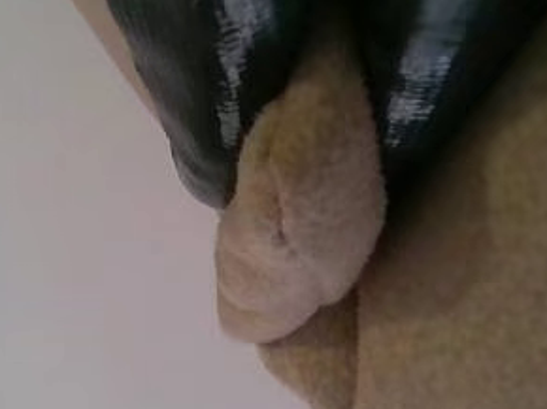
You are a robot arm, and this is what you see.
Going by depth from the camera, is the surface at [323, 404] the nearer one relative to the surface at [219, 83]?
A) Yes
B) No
B)
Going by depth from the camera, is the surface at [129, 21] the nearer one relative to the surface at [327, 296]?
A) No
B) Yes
B)
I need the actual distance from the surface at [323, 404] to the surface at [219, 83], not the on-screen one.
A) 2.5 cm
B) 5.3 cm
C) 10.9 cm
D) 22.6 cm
B)
